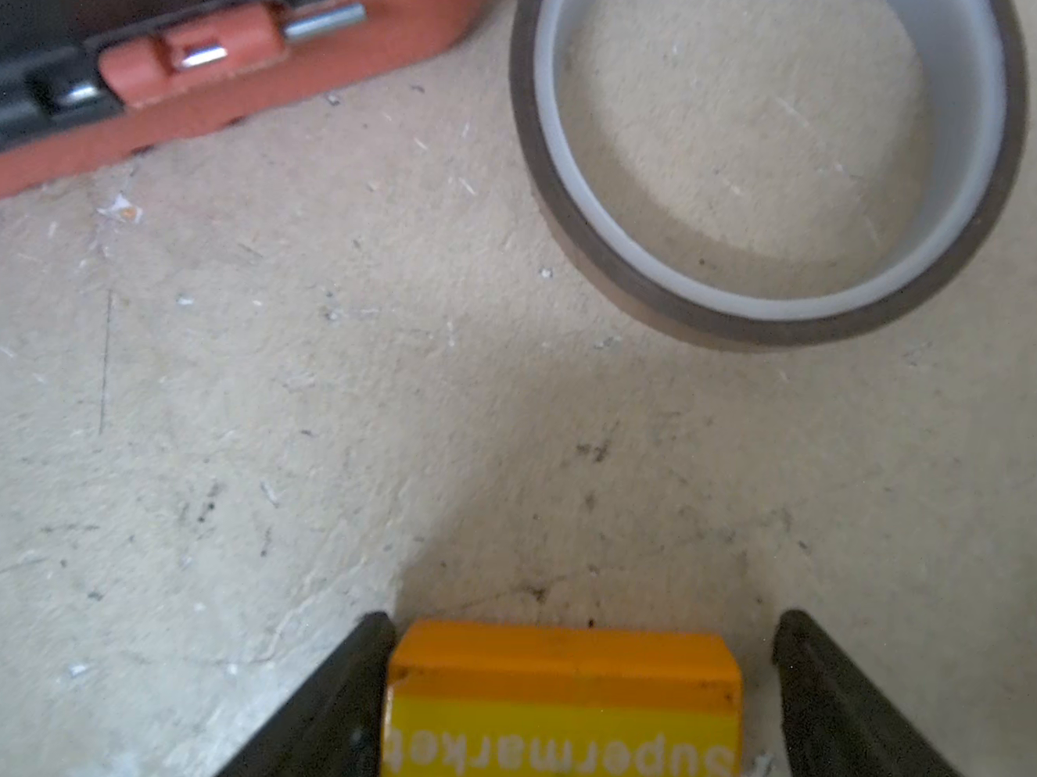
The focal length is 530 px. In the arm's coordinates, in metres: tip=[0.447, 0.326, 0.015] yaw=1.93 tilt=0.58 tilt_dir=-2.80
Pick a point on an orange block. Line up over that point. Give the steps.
Orange block: at (531, 722)
Going straight down, the gripper lands at: (578, 645)
Offset right in the image ~ -0.007 m
Offset up in the image ~ -0.004 m
Image right, in the arm's axes = (cos(yaw), sin(yaw)) = (cos(1.93), sin(1.93)) = (-0.352, 0.936)
Image up, in the arm's axes = (-sin(yaw), cos(yaw)) = (-0.936, -0.352)
Move = offset right * image right + offset up * image up = -0.007 * (-0.352, 0.936) + (-0.004) * (-0.936, -0.352) = (0.006, -0.005) m
Target = tip + move = (0.447, 0.326) + (0.006, -0.005) = (0.453, 0.321) m
Distance to move = sqrt(0.006**2 + (-0.005)**2) = 0.008 m
Lined up to begin with (within 0.02 m)? 0.008 < 0.02, so yes
